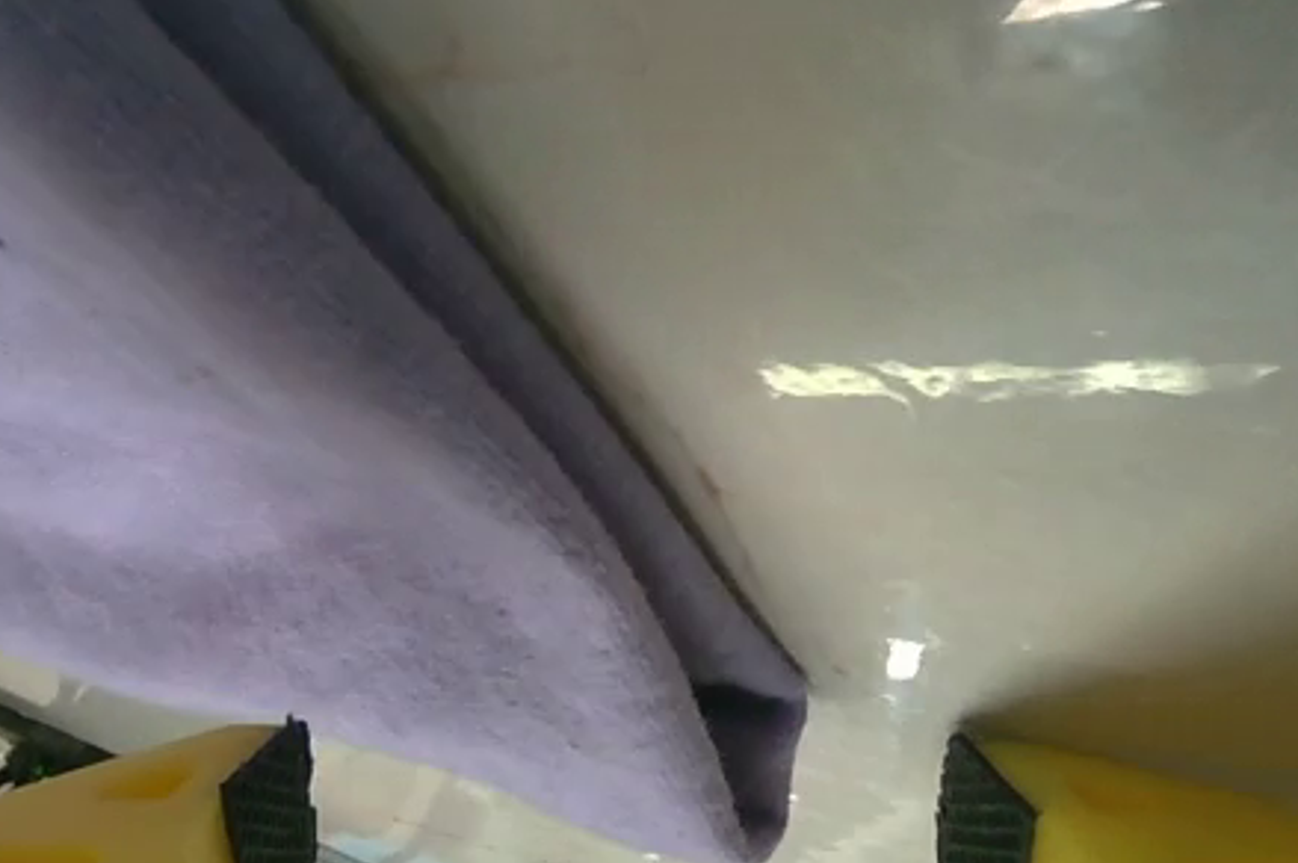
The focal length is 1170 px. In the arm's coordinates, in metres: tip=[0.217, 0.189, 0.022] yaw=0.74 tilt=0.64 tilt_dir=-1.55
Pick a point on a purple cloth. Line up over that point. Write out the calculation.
Purple cloth: pixel (57, 379)
Where the gripper would land: (669, 698)
Gap right in the image ≈ -0.058 m
Gap up in the image ≈ 0.014 m
Image right, in the arm's axes = (cos(yaw), sin(yaw)) = (cos(0.74), sin(0.74)) = (0.738, 0.674)
Image up, in the arm's axes = (-sin(yaw), cos(yaw)) = (-0.674, 0.738)
Move = gap right · image right + gap up · image up = -0.058 · (0.738, 0.674) + 0.014 · (-0.674, 0.738) = (-0.052, -0.029) m
New position = tip + move = (0.217, 0.189) + (-0.052, -0.029) = (0.165, 0.160) m
Distance to move = √((-0.052)² + (-0.029)²) = 0.060 m
Lined up before the move (within 0.02 m)? 0.060 ≥ 0.02, so no
